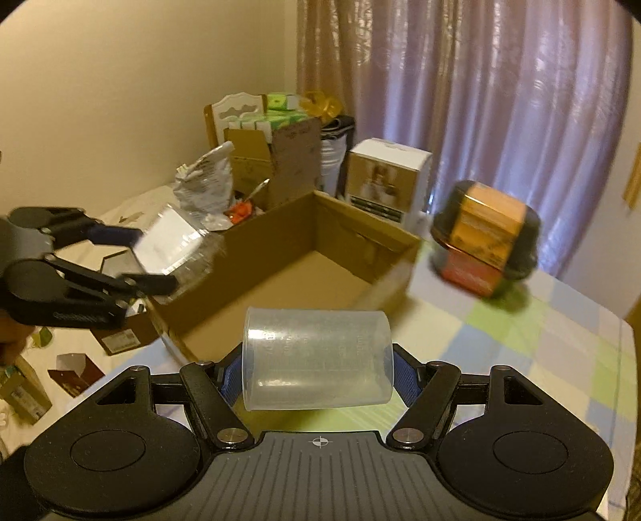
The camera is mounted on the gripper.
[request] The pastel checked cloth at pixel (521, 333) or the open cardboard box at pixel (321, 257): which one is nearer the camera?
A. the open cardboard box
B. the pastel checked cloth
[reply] B. the pastel checked cloth
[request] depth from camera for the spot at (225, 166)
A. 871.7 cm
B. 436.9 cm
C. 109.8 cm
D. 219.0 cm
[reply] C. 109.8 cm
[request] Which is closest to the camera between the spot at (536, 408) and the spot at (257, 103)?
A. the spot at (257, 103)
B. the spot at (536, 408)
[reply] B. the spot at (536, 408)
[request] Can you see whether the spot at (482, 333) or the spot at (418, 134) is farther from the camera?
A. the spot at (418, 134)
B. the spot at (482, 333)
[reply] A. the spot at (418, 134)
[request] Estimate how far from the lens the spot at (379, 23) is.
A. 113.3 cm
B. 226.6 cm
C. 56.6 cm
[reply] A. 113.3 cm
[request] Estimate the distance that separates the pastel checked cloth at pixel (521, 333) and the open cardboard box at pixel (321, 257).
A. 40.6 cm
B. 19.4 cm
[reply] A. 40.6 cm
